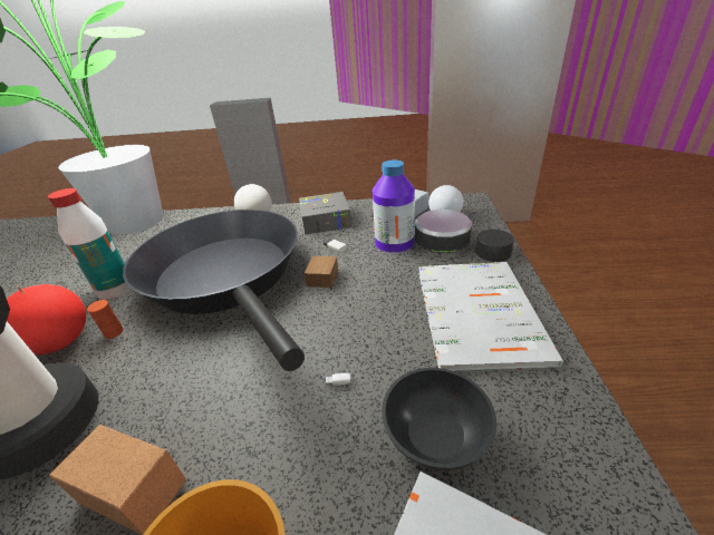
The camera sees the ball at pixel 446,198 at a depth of 0.60 meters.
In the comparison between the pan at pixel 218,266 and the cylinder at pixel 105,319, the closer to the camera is the cylinder.
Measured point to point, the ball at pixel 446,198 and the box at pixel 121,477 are 0.53 meters apart.
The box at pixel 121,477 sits 0.26 meters from the camera.
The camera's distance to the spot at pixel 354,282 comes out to 0.51 meters.
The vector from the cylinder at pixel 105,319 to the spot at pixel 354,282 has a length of 0.31 meters.
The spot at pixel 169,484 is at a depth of 0.28 meters.
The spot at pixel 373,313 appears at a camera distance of 0.45 meters.
